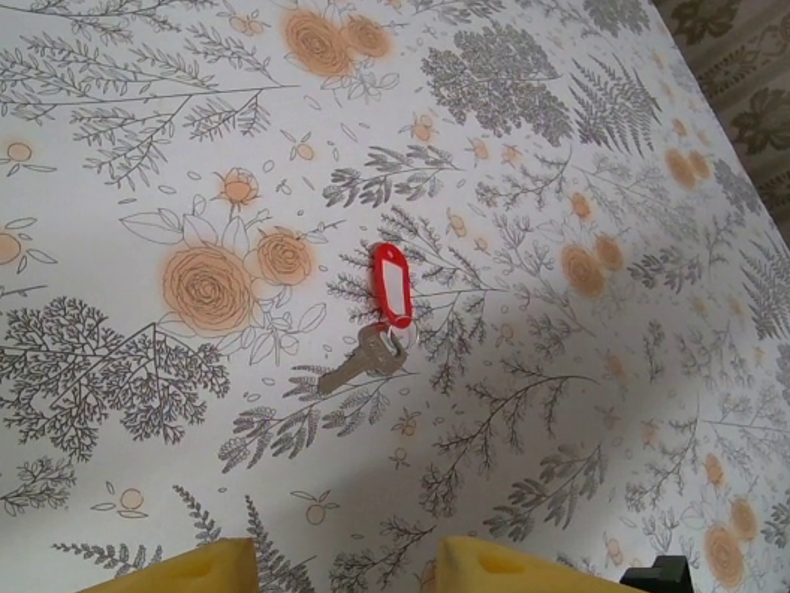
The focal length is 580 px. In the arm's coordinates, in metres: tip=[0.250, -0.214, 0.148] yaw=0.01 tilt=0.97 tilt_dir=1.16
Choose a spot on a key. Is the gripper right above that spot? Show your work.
Key: at (373, 355)
Going straight down, the gripper lands at: (153, 583)
Offset right in the picture ≈ 0.091 m
Offset up in the picture ≈ 0.101 m
Picture right, in the arm's axes = (cos(yaw), sin(yaw)) = (cos(0.01), sin(0.01)) = (1.000, 0.010)
Picture up, in the arm's axes = (-sin(yaw), cos(yaw)) = (-0.010, 1.000)
Move = offset right · picture right + offset up · picture up = 0.091 · (1.000, 0.010) + 0.101 · (-0.010, 1.000) = (0.090, 0.102) m
Target = tip + move = (0.250, -0.214) + (0.090, 0.102) = (0.340, -0.112) m
Distance to move = √(0.090² + 0.102²) = 0.136 m
Lined up (within 0.02 m)? 0.136 ≥ 0.02, so no
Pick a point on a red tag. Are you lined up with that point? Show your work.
Red tag: at (389, 267)
Going straight down, the gripper lands at: (153, 583)
Offset right in the picture ≈ 0.101 m
Offset up in the picture ≈ 0.150 m
Picture right, in the arm's axes = (cos(yaw), sin(yaw)) = (cos(0.01), sin(0.01)) = (1.000, 0.010)
Picture up, in the arm's axes = (-sin(yaw), cos(yaw)) = (-0.010, 1.000)
Move = offset right · picture right + offset up · picture up = 0.101 · (1.000, 0.010) + 0.150 · (-0.010, 1.000) = (0.100, 0.151) m
Target = tip + move = (0.250, -0.214) + (0.100, 0.151) = (0.350, -0.063) m
Distance to move = √(0.100² + 0.151²) = 0.181 m
Lined up (within 0.02 m)? 0.181 ≥ 0.02, so no
